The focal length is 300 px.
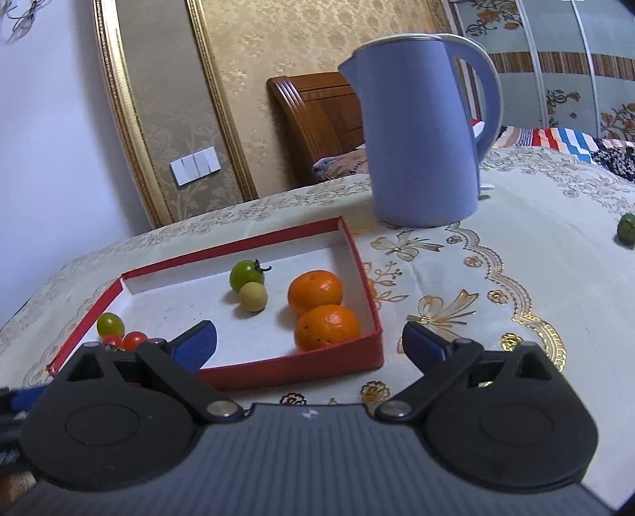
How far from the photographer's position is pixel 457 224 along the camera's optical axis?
1.071ft

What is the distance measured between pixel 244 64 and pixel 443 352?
4.270 feet

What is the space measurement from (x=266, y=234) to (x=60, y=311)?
17.44 inches

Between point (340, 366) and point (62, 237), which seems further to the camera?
point (62, 237)

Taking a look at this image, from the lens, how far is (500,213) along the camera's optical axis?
316 millimetres

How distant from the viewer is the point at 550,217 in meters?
0.27

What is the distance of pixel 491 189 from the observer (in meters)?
0.38

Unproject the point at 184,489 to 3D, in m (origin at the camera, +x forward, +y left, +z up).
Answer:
(0.033, 0.020, -0.038)

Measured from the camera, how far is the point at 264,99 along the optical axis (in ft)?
3.74

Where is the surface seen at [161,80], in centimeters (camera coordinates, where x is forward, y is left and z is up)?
(82.2, 52.6, 60.7)

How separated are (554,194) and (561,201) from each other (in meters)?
0.03

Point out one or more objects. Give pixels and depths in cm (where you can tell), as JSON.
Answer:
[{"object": "small green fruit", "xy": [627, 232]}, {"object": "pale yellow ball", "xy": [253, 297], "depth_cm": 26.3}, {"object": "green tomato", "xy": [246, 274], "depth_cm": 28.5}, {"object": "tall blue kettle", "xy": [421, 131], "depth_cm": 29.9}]

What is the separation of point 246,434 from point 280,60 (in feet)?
4.71

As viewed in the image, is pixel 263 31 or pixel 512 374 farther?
pixel 263 31

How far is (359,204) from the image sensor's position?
46.0cm

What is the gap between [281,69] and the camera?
45.78 inches

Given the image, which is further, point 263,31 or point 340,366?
point 263,31

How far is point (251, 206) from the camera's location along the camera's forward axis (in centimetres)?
61.5
